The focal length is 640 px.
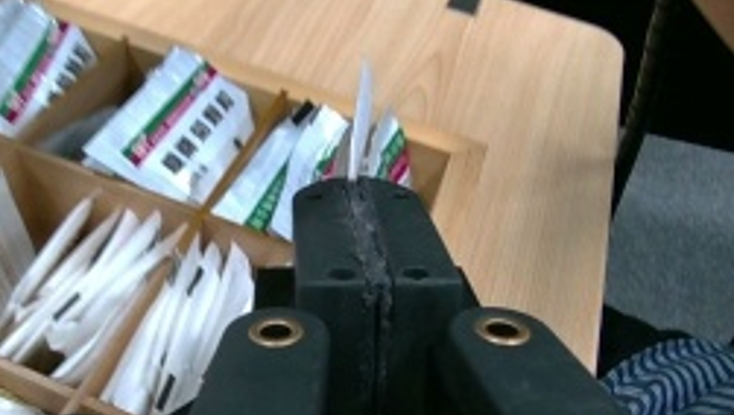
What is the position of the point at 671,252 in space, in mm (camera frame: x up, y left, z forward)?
(-90, -585, 1282)

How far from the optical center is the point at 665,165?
1.466 metres

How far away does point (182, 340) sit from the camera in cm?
16.7

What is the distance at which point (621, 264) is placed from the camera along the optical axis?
123.3 centimetres

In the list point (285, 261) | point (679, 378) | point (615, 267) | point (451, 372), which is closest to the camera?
point (451, 372)

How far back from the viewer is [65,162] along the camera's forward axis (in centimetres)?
20.1

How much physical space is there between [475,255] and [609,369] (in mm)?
115

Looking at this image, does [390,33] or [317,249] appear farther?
[390,33]

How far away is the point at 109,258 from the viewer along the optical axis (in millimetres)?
186

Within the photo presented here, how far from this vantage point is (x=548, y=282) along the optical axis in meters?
0.309

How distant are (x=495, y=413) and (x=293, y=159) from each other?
0.171 meters

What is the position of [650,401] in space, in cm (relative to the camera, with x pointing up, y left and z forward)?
(-10.0, -14.4, 33.1)

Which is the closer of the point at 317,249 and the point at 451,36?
the point at 317,249

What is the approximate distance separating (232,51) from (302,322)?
0.335m

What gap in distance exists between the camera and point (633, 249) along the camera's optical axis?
1264 mm

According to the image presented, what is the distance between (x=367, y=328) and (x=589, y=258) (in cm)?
26.3

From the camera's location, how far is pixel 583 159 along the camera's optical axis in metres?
0.377

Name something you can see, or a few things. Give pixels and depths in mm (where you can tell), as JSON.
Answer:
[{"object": "tea bag packets", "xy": [176, 121], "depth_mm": 225}, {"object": "sachet", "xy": [364, 118]}]
